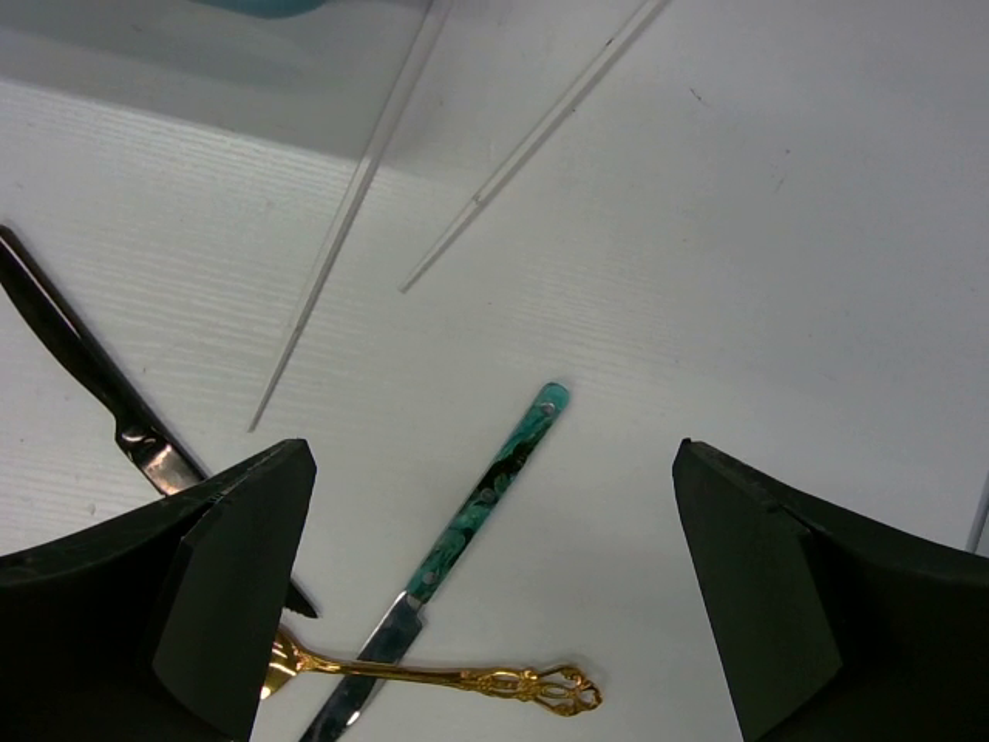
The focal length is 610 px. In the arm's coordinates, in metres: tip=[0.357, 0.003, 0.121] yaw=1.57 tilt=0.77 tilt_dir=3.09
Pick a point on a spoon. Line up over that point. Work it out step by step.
Spoon: pixel (447, 677)
Going straight down, the gripper lands at: (480, 391)
Offset right in the image ≈ -0.017 m
Offset up in the image ≈ -0.133 m
Image right, in the arm's axes = (cos(yaw), sin(yaw)) = (cos(1.57), sin(1.57)) = (0.001, 1.000)
Image up, in the arm's axes = (-sin(yaw), cos(yaw)) = (-1.000, 0.001)
Move = offset right × image right + offset up × image up = -0.017 × (0.001, 1.000) + (-0.133) × (-1.000, 0.001) = (0.133, -0.017) m
Goal = tip + move = (0.357, 0.003) + (0.133, -0.017) = (0.490, -0.014) m
Length of the move = √(0.133² + (-0.017)²) = 0.134 m
Lined up before moving (within 0.02 m)? 0.134 ≥ 0.02, so no
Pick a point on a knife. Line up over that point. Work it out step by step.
Knife: pixel (482, 490)
Going straight down, the gripper lands at: (480, 391)
Offset right in the image ≈ 0.001 m
Offset up in the image ≈ -0.043 m
Image right, in the arm's axes = (cos(yaw), sin(yaw)) = (cos(1.57), sin(1.57)) = (0.001, 1.000)
Image up, in the arm's axes = (-sin(yaw), cos(yaw)) = (-1.000, 0.001)
Move = offset right × image right + offset up × image up = 0.001 × (0.001, 1.000) + (-0.043) × (-1.000, 0.001) = (0.043, 0.001) m
Goal = tip + move = (0.357, 0.003) + (0.043, 0.001) = (0.400, 0.004) m
Length of the move = √(0.043² + 0.001²) = 0.043 m
Lined up before moving (within 0.02 m)? 0.043 ≥ 0.02, so no
